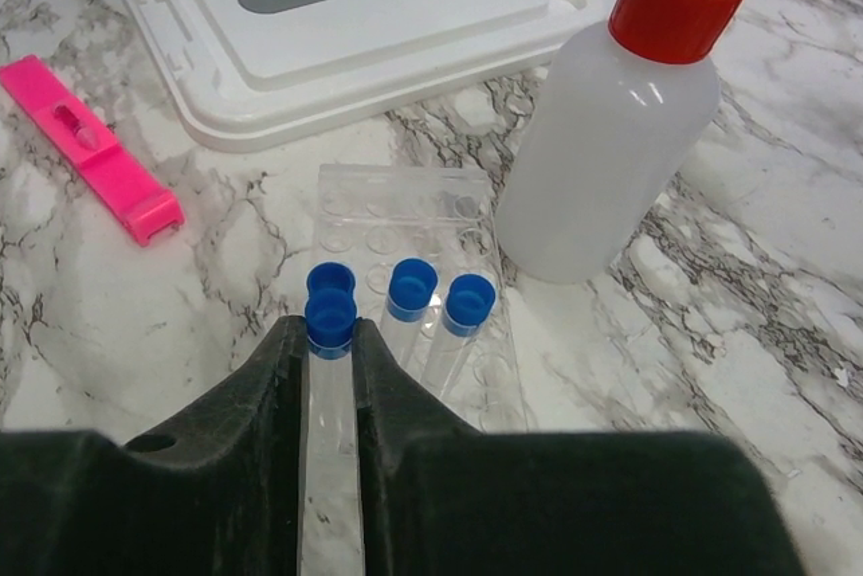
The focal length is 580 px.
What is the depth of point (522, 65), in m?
0.36
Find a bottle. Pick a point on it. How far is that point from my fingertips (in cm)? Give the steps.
Where the fingertips would meet: at (330, 331), depth ≈ 14.9 cm
Bottle: at (626, 106), depth ≈ 19.3 cm
Ahead = object depth - fingertip depth = 19.3 - 14.9 = 4.4 cm
Right of the fingertips ≈ 9.7 cm
Down from the fingertips ≈ -6.9 cm
Total distance = √(ahead² + right² + down²) = √(4.4² + 9.7² + (-6.9)²) = 12.7 cm
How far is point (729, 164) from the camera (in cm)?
32.1
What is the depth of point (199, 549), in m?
0.06
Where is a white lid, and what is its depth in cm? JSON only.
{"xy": [353, 44], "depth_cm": 34.1}
